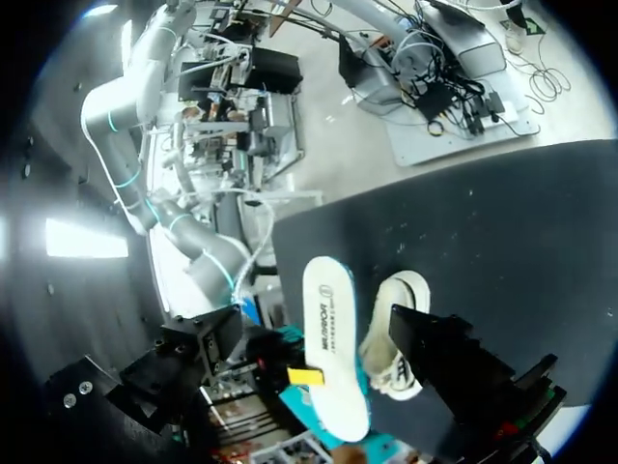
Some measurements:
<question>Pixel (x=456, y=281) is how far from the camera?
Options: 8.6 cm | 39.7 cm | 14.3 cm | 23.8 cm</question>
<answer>23.8 cm</answer>
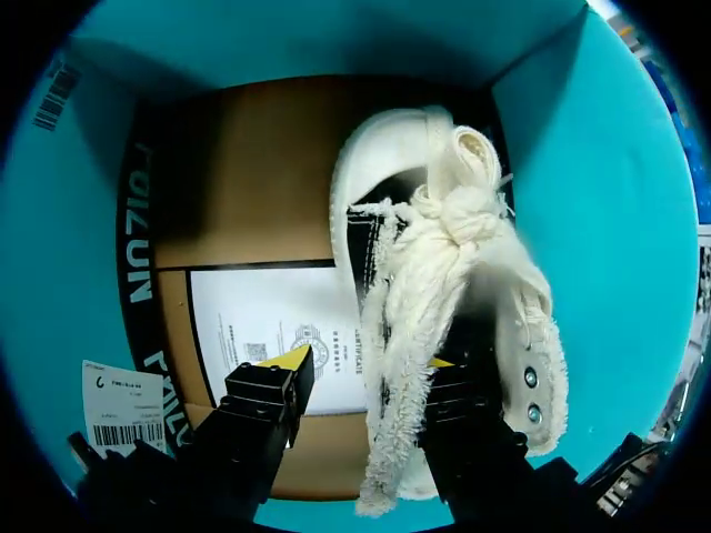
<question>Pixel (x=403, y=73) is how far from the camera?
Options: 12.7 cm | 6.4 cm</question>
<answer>12.7 cm</answer>
